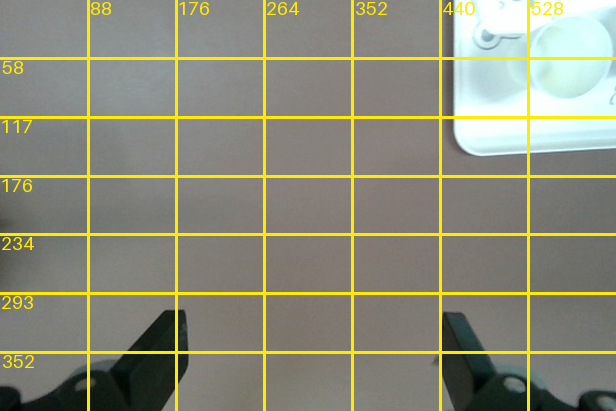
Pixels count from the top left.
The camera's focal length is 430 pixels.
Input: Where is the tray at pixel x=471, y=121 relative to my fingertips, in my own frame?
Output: right: 15.8 centimetres, then up: 9.0 centimetres, then forward: 33.5 centimetres
